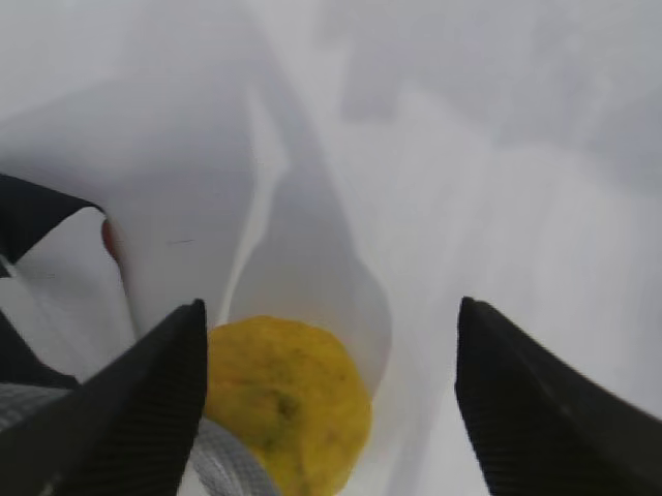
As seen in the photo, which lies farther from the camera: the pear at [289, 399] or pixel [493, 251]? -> pixel [493, 251]
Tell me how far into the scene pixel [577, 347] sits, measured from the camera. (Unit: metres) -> 0.207
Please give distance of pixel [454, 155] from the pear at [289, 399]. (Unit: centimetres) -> 12.9
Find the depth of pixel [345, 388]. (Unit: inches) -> 7.7
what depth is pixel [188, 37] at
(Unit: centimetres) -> 28.2
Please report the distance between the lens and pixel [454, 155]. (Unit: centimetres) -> 23.1
